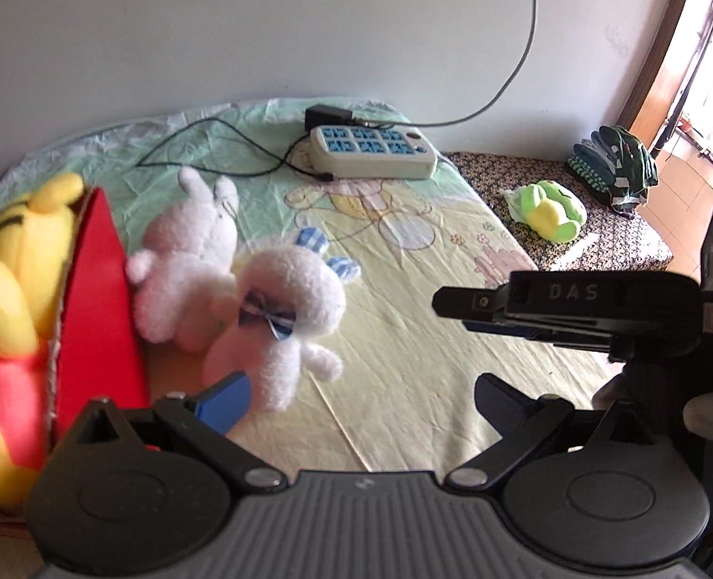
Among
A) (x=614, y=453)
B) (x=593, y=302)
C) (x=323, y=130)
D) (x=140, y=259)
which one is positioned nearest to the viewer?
(x=614, y=453)

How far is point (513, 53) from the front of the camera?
610mm

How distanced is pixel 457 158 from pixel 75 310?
0.828m

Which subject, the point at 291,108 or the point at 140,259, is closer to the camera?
the point at 140,259

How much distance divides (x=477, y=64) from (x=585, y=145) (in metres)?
0.515

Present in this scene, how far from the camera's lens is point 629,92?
2.551ft

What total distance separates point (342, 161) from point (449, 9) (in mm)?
444

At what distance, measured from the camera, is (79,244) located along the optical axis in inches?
5.30

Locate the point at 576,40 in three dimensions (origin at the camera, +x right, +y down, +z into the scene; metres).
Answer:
(0.566, -0.654, 0.597)

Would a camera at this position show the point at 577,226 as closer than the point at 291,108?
No

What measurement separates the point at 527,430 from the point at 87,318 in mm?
184

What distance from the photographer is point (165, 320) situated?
0.706 feet

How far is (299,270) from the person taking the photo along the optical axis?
22.2cm

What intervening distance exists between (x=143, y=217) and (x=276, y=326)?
0.782 ft

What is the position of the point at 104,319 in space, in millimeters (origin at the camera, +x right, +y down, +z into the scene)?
(-140, 16, 156)

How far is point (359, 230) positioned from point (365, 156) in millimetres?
111

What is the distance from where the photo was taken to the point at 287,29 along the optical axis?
454mm

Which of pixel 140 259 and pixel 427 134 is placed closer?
pixel 140 259

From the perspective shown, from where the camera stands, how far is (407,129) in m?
0.482

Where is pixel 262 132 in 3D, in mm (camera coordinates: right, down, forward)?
(-142, -233, 471)

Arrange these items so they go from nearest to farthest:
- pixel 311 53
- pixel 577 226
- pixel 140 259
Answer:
pixel 140 259 → pixel 311 53 → pixel 577 226

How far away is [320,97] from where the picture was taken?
564 mm

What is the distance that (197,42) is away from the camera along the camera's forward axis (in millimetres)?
412
